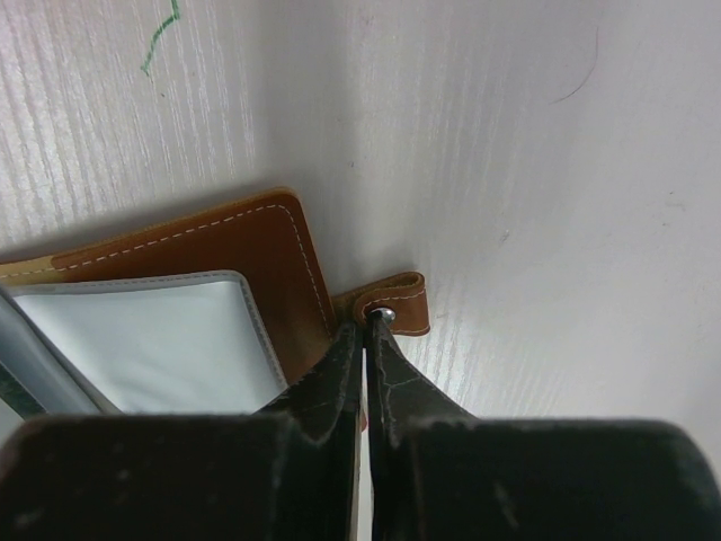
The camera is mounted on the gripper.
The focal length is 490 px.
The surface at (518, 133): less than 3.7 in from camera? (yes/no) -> no
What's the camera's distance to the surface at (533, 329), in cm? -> about 17.7 cm
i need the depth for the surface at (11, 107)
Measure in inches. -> about 3.9 in
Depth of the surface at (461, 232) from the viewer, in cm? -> about 14.4 cm
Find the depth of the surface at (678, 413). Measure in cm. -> about 24.4 cm
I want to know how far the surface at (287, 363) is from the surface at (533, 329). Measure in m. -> about 0.090 m
